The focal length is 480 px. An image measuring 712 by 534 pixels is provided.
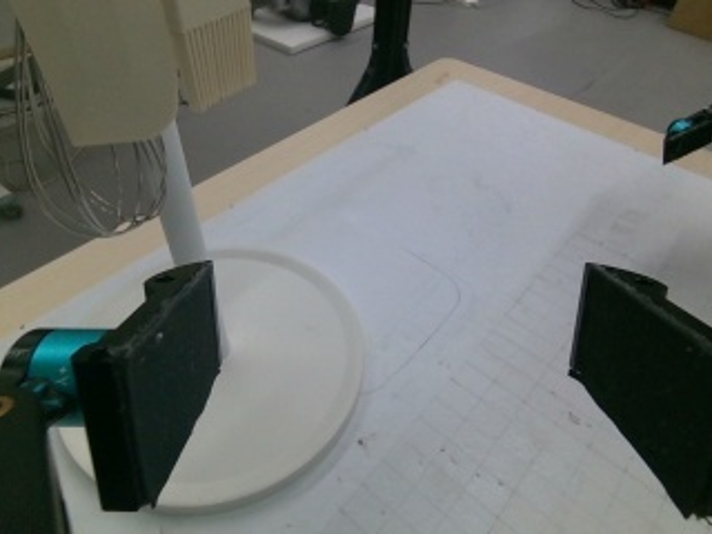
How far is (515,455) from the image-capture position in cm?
30.8

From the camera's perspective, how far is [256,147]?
64.82 inches

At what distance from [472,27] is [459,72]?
2.070 metres

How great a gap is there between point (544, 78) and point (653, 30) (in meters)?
1.029

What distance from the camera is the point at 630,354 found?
0.083m

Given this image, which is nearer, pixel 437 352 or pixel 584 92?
pixel 437 352

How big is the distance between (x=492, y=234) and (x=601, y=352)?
37.3 cm

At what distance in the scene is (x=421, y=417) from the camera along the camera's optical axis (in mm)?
324

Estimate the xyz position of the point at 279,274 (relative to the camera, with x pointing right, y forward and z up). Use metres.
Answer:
(-0.063, 0.392, -0.006)

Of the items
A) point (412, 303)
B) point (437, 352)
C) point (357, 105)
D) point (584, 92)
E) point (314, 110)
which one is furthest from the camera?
point (584, 92)

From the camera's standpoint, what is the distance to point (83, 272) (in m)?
0.408

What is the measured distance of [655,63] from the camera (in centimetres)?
229.8

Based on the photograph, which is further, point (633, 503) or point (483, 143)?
point (483, 143)

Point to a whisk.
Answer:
(87, 165)

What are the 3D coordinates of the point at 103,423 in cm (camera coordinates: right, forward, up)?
(-3.5, 6.5, -2.2)

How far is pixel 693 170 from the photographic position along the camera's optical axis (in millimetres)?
566

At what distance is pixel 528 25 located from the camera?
256.3 centimetres

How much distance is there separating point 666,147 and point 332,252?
27.3cm
